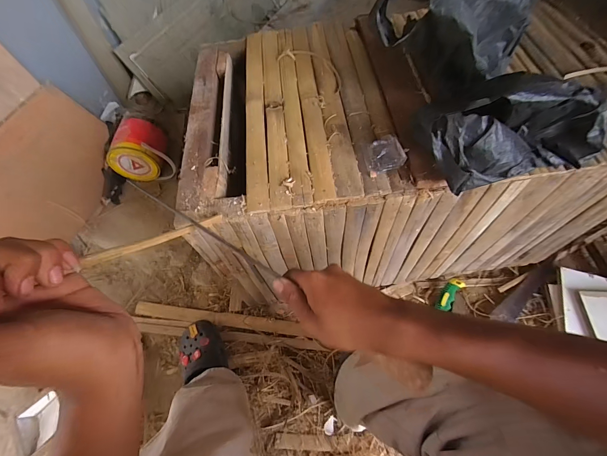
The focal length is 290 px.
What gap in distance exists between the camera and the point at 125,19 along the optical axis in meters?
1.073

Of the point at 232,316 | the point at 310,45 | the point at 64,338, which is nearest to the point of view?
the point at 64,338

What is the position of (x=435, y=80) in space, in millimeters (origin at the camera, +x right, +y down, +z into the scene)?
(212, -237, 472)

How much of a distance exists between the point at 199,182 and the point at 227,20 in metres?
1.252

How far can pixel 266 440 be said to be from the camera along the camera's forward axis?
0.657 m

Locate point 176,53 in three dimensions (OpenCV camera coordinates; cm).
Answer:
(-50.4, -69.1, 118.3)

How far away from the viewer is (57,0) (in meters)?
0.922

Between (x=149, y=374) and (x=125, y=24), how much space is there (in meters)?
1.175

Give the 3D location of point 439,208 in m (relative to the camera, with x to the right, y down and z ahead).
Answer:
(0.210, -0.030, 0.451)

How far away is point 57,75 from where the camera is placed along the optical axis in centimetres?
99.9

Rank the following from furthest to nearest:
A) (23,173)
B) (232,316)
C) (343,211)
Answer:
1. (23,173)
2. (232,316)
3. (343,211)

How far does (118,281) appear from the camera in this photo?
88.1 centimetres

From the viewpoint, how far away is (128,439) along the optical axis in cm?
19.6

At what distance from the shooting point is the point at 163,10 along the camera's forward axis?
115.2cm

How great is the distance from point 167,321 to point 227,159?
1.759 ft

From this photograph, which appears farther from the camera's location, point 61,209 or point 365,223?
point 61,209

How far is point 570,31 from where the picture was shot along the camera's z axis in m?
0.554

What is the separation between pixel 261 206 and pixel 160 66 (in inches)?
41.53

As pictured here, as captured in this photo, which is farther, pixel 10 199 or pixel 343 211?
pixel 10 199

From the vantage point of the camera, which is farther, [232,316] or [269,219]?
[232,316]

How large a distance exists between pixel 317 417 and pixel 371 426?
0.649 feet

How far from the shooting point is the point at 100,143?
1000mm

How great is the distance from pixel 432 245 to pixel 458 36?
0.341 metres
